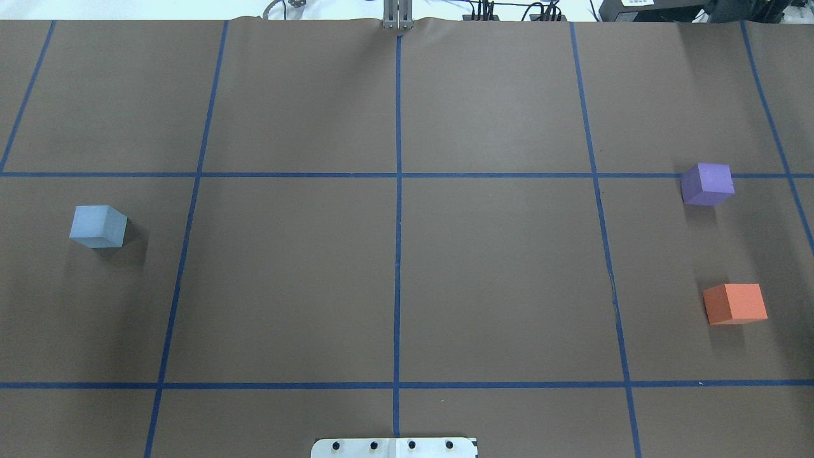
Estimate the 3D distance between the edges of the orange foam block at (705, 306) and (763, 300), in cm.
8.4
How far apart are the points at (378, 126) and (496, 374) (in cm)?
54.0
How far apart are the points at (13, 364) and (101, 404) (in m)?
0.18
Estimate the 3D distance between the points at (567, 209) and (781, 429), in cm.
50.2
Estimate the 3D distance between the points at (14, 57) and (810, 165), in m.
1.72
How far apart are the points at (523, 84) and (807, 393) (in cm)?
77.2
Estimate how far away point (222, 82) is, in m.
0.97
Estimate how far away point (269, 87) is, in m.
0.97
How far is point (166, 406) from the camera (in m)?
0.74
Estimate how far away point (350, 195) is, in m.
0.89
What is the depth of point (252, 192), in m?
0.89
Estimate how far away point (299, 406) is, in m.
0.74
